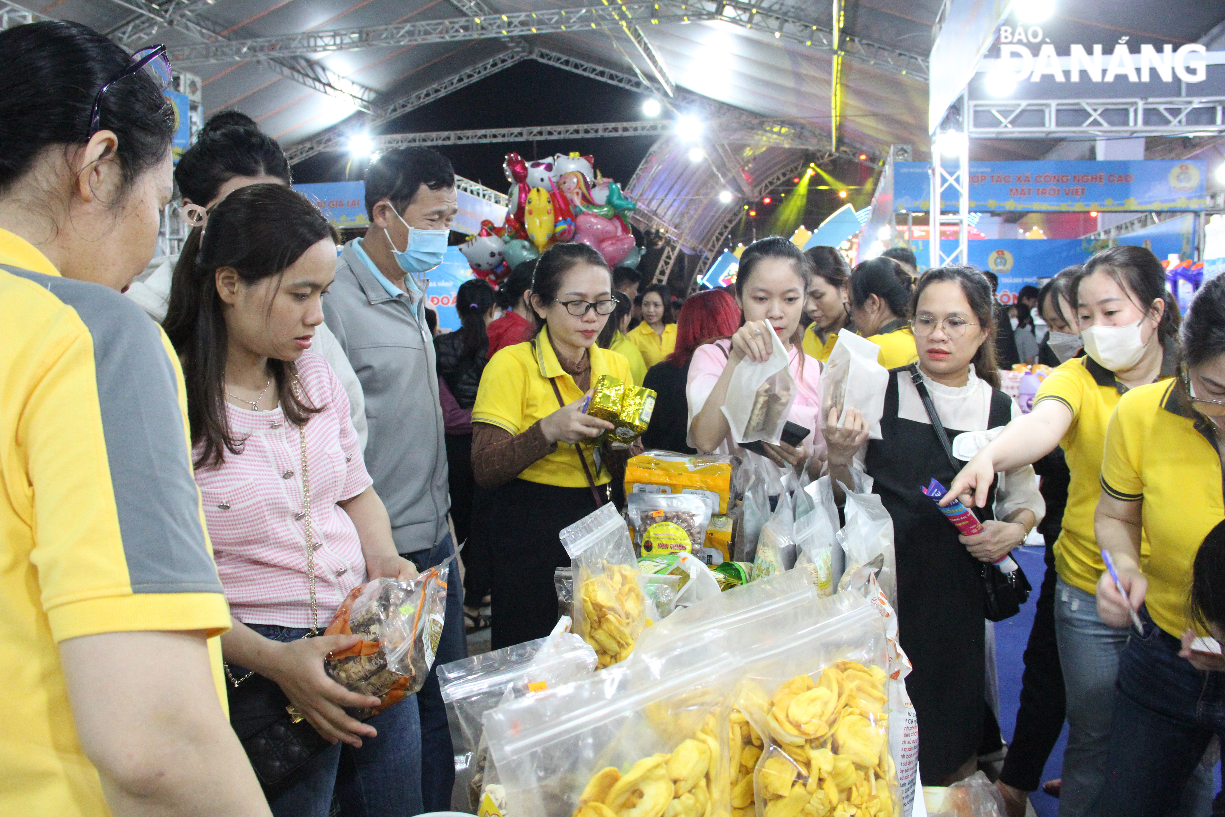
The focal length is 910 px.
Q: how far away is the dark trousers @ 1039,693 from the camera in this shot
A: 234.6 cm
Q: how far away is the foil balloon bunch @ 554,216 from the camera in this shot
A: 407.1 cm
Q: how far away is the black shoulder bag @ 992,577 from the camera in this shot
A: 203.0 cm
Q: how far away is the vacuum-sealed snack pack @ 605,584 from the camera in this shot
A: 137.3 cm
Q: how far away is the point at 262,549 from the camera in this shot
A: 138.9 cm
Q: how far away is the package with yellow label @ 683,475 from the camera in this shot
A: 172.7 cm
